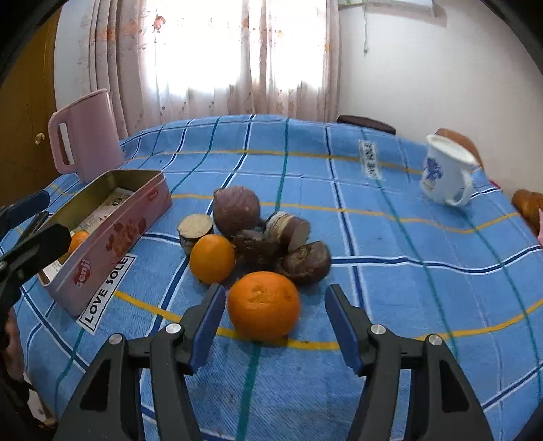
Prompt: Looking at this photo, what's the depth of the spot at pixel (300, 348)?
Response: 121 mm

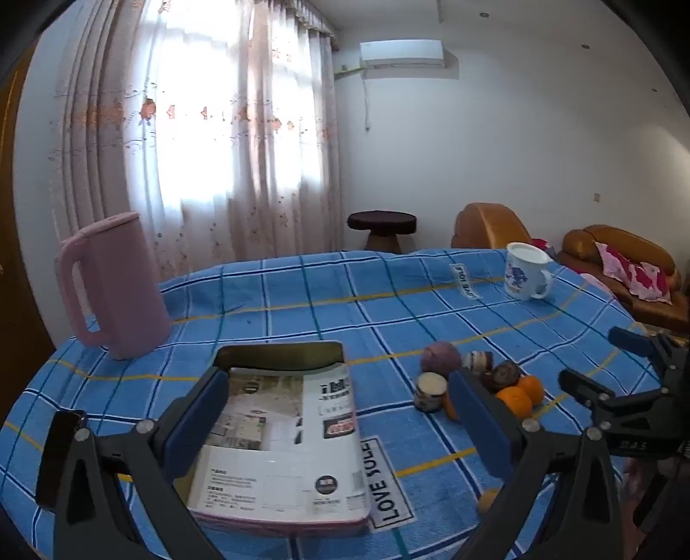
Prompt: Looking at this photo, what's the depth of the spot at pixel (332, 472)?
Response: 188 mm

